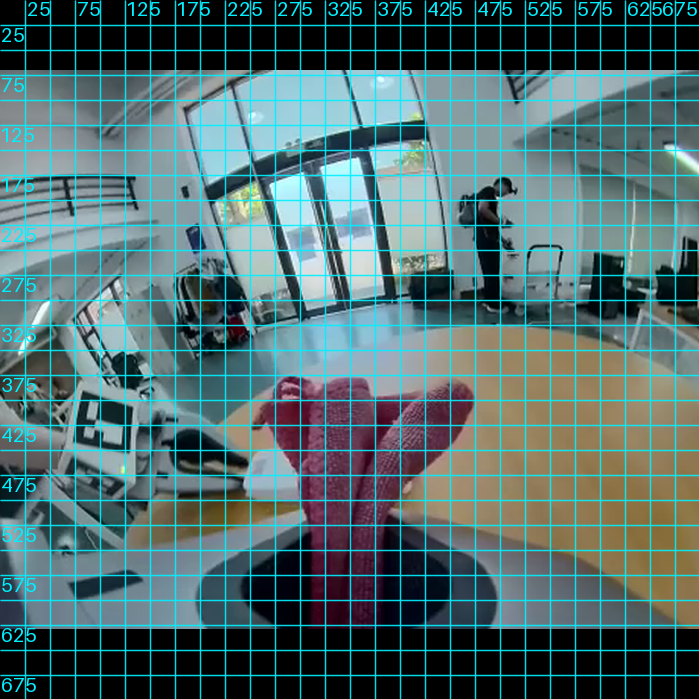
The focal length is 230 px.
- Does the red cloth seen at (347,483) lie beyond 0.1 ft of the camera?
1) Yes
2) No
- 1
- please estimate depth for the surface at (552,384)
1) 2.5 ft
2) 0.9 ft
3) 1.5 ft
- 2
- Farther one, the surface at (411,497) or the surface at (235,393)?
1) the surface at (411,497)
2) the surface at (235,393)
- 2
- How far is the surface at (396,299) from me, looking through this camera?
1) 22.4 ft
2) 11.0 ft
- 2
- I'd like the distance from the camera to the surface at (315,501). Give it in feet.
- 0.2 ft
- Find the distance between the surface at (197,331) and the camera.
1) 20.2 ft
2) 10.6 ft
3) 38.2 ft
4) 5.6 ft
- 2
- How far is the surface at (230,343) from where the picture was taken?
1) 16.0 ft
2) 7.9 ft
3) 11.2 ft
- 3
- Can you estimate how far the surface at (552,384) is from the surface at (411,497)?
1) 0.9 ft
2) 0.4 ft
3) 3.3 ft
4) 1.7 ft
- 1
